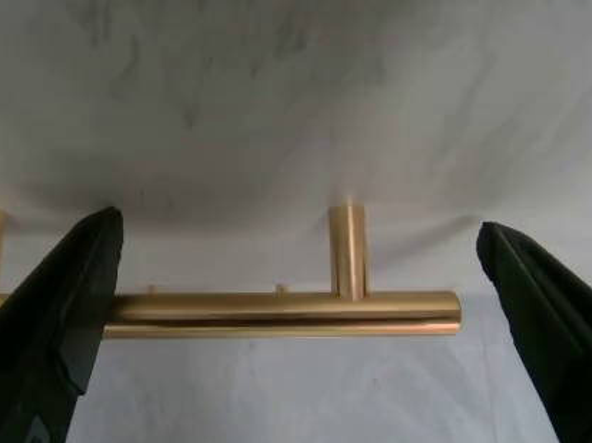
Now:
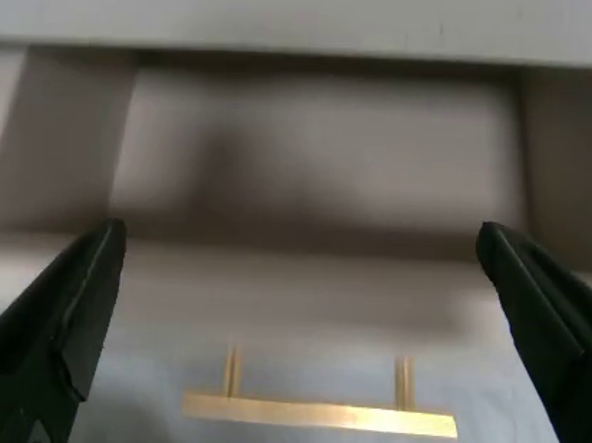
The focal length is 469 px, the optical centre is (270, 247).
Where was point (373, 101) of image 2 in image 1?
out of view
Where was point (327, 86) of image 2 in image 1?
out of view
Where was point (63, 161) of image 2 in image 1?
out of view
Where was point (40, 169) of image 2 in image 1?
out of view
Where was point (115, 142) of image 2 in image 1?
out of view
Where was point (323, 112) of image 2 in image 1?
out of view
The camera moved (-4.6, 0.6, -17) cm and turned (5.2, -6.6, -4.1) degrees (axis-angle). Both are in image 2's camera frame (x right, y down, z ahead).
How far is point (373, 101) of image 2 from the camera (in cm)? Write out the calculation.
Same point in image 1: out of view, so can't triangulate
Depth by eye ≈ 37.8 cm
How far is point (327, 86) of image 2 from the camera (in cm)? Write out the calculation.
Same point in image 1: out of view, so can't triangulate
Depth by eye ≈ 38.1 cm
